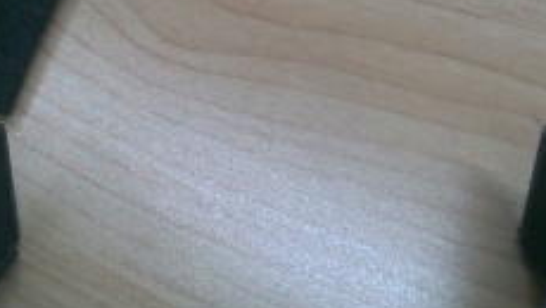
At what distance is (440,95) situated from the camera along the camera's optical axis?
11.5cm

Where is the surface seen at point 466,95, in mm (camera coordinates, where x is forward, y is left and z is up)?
(116, -42, 13)

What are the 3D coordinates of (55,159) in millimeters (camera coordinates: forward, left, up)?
(102, 44, -1)

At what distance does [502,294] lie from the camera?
101 millimetres

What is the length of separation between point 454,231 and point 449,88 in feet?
0.103

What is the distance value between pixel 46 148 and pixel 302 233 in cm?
5.5

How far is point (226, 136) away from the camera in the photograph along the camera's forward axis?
107 mm

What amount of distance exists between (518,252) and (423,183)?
0.021m

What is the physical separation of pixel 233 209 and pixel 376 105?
0.126 ft

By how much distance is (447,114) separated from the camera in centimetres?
11.4

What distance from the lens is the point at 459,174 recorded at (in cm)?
10.9

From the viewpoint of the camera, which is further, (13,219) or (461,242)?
(461,242)

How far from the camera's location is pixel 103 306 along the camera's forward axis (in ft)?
0.305

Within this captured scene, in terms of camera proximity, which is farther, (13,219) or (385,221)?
(385,221)

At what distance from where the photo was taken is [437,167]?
10.9 centimetres

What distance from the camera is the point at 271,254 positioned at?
100 millimetres

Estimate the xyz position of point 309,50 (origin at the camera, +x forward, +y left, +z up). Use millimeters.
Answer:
(117, -8, 23)

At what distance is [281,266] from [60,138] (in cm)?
5.2

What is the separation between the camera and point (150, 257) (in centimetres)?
9.7

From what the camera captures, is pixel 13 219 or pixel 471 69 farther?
pixel 471 69
